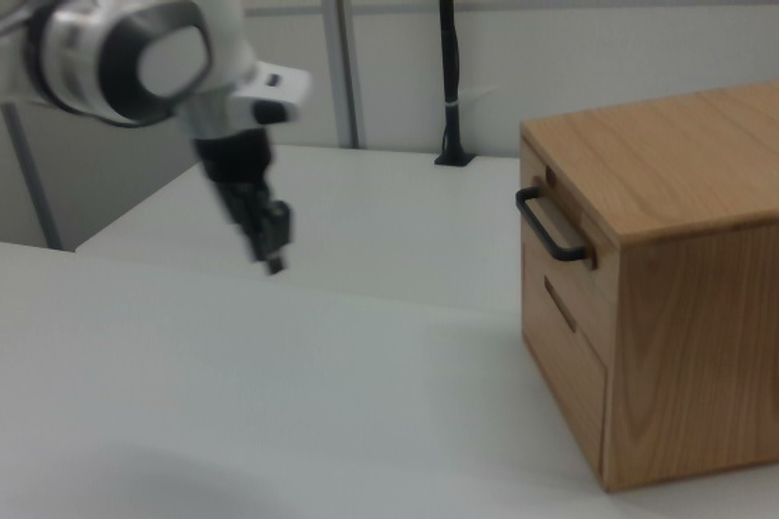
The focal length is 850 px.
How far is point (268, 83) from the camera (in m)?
0.781
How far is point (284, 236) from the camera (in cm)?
88.1
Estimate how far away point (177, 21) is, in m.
0.685
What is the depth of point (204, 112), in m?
0.773
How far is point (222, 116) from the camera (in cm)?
77.7
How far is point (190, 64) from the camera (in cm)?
70.3
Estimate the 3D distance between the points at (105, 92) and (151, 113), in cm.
4.4
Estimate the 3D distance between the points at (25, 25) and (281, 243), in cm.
31.2
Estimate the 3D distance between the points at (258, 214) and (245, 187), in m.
0.034
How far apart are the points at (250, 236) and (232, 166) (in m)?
0.124
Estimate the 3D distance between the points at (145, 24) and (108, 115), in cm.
8.1
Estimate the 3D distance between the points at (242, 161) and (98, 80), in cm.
18.1
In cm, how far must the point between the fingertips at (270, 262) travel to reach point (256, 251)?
2.0
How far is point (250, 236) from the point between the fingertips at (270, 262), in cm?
3.7
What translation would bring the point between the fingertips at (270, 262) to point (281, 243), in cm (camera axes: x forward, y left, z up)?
-6.3, -1.6, 1.5
